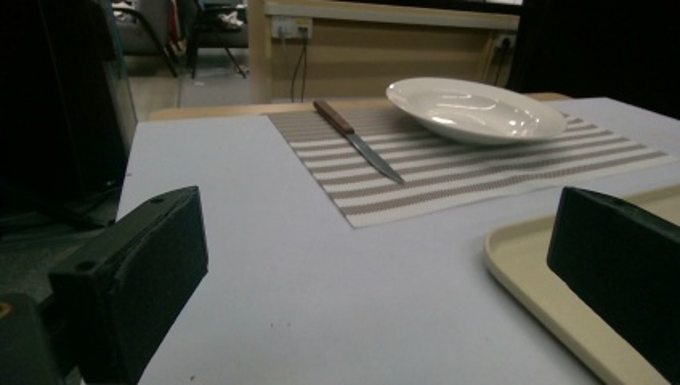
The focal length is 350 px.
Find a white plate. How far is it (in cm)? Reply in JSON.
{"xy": [475, 113], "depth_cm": 48.0}
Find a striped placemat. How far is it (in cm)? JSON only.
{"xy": [456, 174], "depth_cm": 34.0}
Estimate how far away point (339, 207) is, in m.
0.27
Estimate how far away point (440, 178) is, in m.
0.33
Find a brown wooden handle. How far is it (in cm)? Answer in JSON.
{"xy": [324, 109], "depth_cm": 43.7}
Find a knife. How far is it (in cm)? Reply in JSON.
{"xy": [344, 127], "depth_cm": 39.4}
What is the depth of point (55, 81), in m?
1.05
